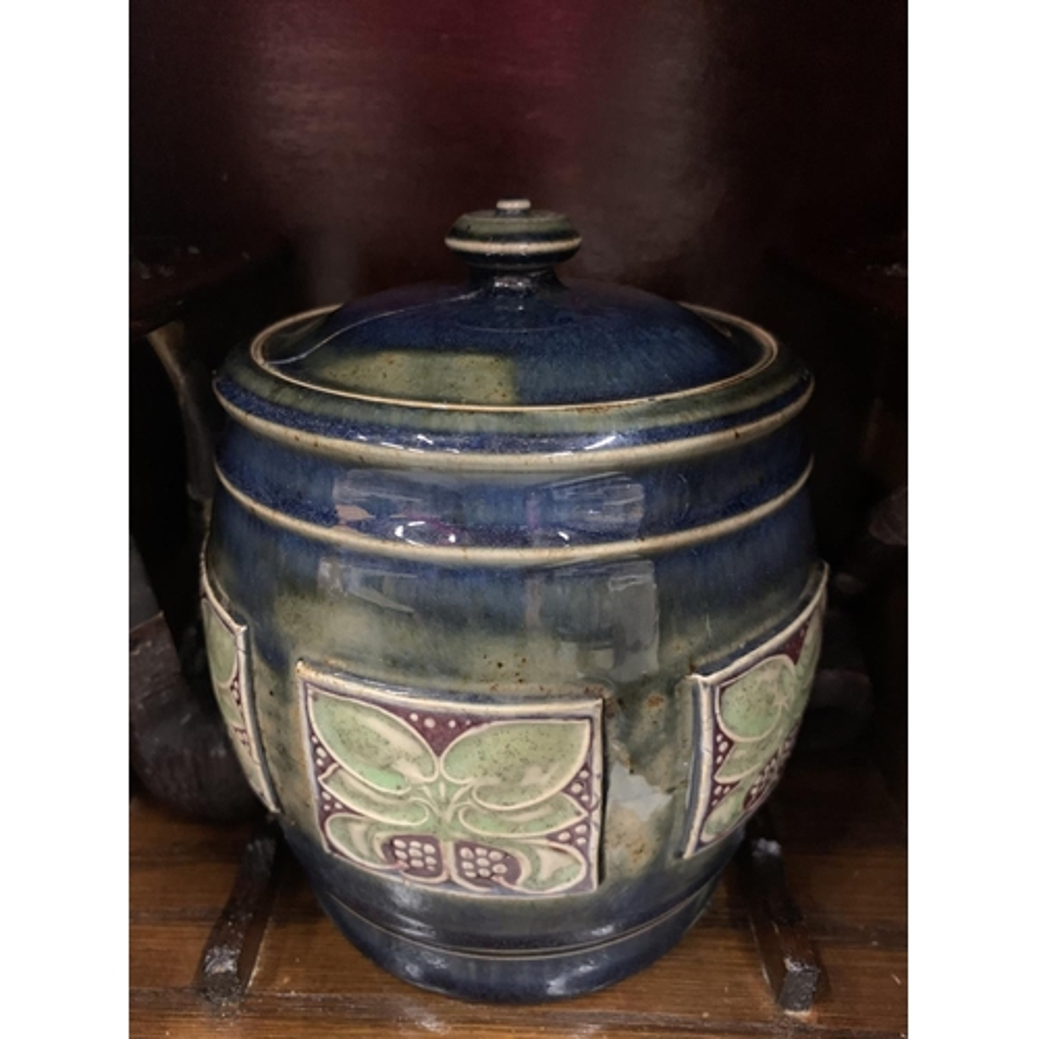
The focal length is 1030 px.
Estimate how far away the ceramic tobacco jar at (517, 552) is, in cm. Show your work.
Endpoints: (512, 200), (512, 1003)
Actual size ~ 16.2 cm
Size in the image = 1003 - 200 = 803 px
Depth = focal length * actual size / size in the image = 1030 * 16.2 / 803 = 20.8 cm
